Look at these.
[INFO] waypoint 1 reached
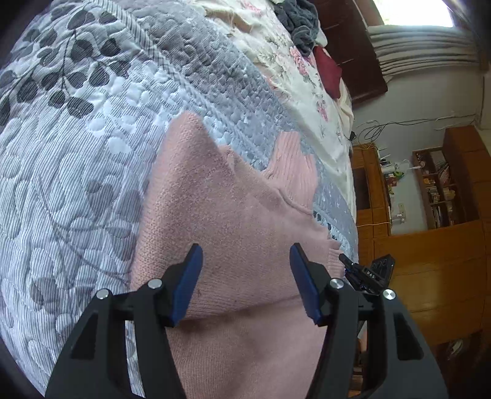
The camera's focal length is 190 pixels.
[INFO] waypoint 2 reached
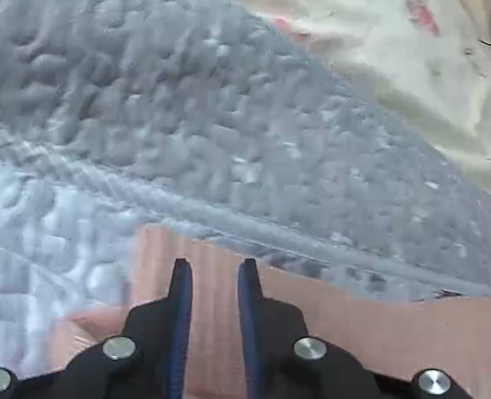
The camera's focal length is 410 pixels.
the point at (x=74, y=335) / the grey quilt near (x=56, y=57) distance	5 inches
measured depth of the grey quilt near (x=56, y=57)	7 inches
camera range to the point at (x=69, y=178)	7 inches
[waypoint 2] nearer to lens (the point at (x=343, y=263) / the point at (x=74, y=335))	the point at (x=74, y=335)
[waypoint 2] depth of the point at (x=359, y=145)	14 inches
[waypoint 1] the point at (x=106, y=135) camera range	4 inches
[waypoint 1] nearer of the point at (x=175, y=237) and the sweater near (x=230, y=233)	the point at (x=175, y=237)
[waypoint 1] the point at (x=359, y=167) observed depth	77 inches
